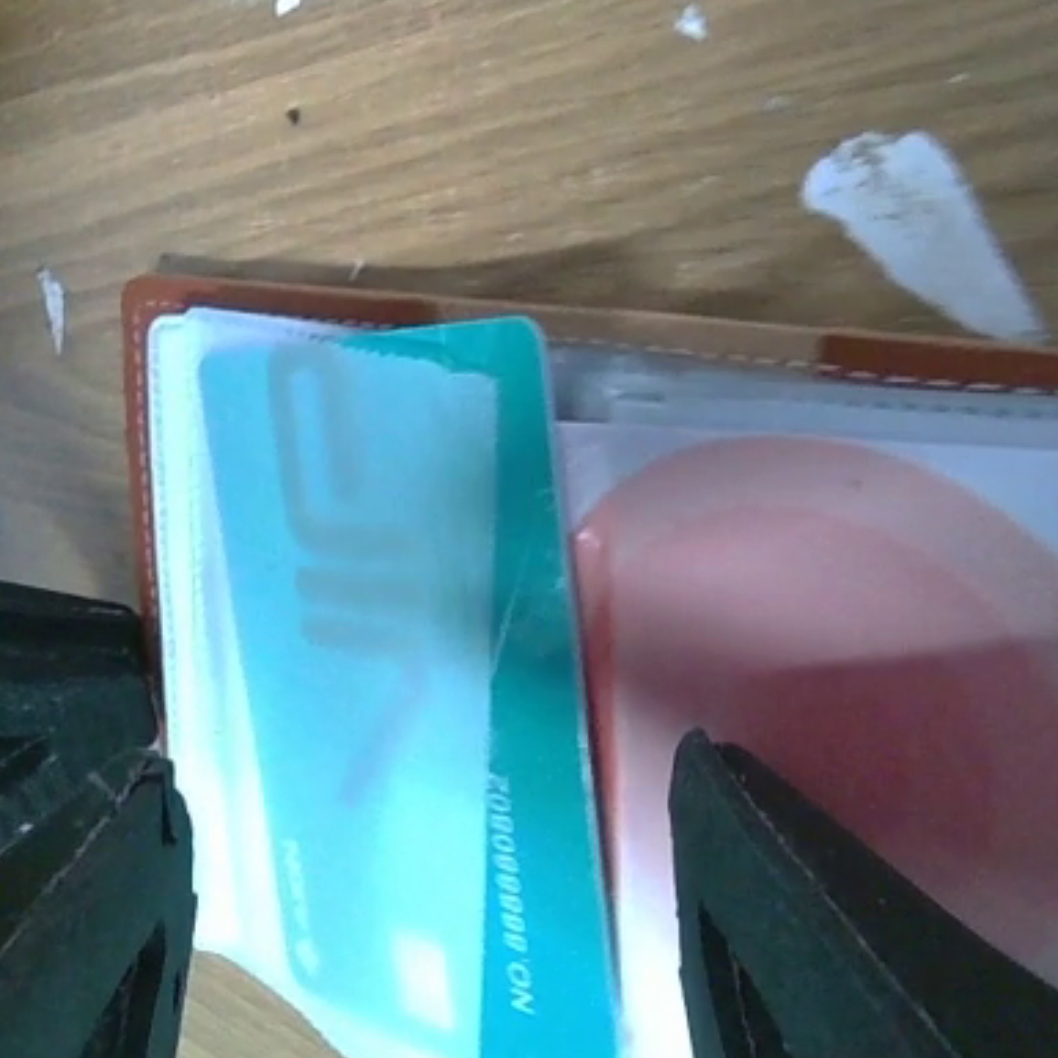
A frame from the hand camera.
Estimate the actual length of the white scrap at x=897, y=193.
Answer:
21 mm
